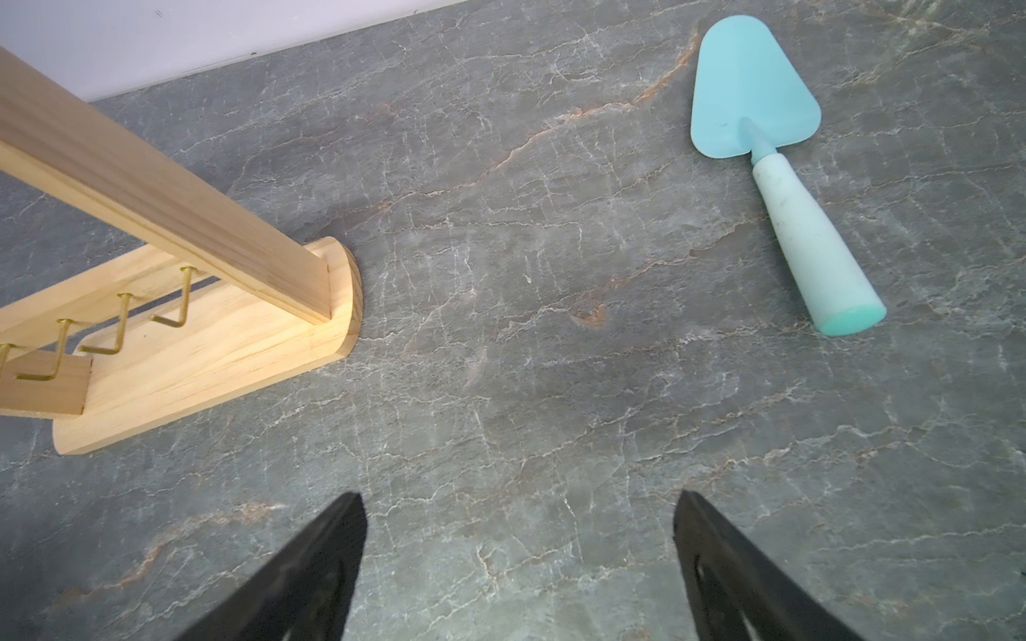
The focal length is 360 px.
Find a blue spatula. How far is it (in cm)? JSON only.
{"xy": [777, 166], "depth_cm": 20.7}
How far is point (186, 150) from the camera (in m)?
0.363
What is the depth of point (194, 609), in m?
0.216
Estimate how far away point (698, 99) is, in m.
0.237
